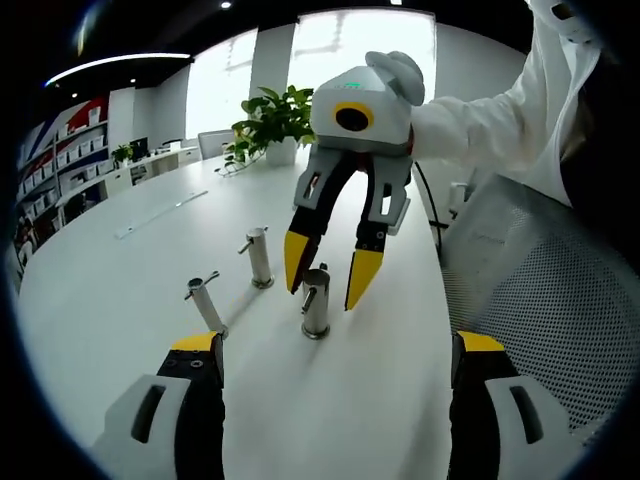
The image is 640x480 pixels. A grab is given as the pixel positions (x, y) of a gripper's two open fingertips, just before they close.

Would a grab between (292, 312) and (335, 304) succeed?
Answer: Yes

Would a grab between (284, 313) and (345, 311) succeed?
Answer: Yes

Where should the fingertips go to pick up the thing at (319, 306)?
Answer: [[289, 308], [341, 311]]

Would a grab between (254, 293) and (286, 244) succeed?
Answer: No

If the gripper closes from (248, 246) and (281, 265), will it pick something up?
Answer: Yes

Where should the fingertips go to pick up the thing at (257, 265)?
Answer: [[233, 276], [274, 250]]

